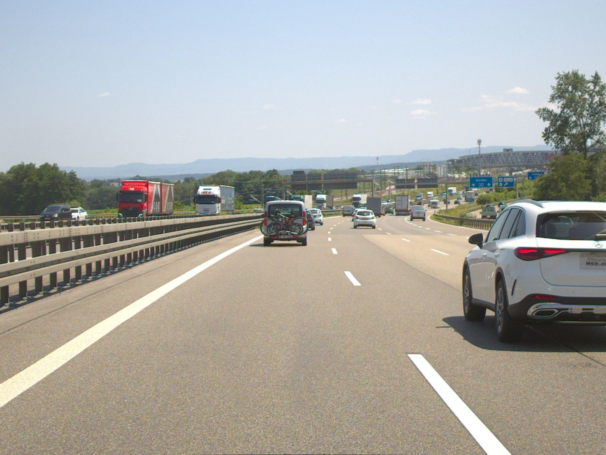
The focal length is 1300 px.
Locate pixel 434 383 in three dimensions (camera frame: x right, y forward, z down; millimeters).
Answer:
(1171, 11517, 1369)

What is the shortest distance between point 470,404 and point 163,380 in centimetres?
292

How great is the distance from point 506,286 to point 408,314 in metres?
3.76

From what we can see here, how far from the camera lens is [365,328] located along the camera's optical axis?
16.7 m

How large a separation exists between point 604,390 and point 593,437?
2411mm

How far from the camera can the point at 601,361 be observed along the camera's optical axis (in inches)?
521

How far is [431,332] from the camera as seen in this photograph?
16.2 metres

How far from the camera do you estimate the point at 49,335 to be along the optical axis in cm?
1538

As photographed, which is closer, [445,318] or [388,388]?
[388,388]

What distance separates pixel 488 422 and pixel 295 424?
4.59ft

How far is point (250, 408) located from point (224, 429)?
0.91 meters

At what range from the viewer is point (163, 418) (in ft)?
31.1

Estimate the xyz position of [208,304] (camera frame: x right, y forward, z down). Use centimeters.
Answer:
(-149, 2029, 119)

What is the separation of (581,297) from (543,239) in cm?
91

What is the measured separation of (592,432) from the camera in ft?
29.5

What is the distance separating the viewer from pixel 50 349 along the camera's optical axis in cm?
1407

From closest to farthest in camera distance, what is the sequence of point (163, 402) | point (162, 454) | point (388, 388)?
point (162, 454)
point (163, 402)
point (388, 388)

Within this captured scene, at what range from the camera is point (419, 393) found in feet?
35.5

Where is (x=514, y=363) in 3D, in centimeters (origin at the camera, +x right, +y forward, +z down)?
(212, 1306, 136)

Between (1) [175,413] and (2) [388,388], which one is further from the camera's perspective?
(2) [388,388]

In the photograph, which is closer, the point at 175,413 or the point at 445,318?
the point at 175,413

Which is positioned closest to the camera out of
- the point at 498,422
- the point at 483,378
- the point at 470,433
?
the point at 470,433

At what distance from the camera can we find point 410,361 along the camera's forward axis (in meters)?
13.1
